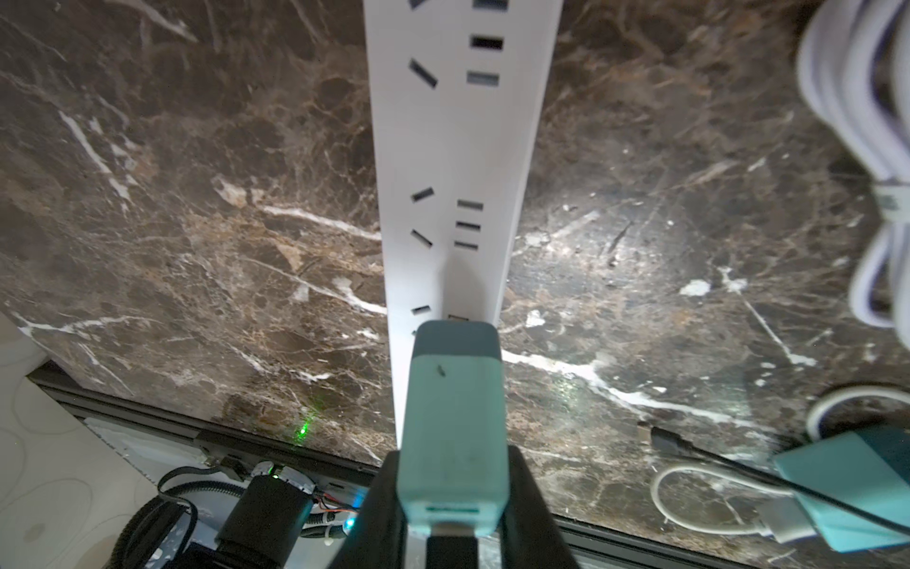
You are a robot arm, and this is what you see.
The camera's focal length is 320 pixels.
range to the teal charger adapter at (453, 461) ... 72 millimetres.
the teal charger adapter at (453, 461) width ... 25 millimetres.
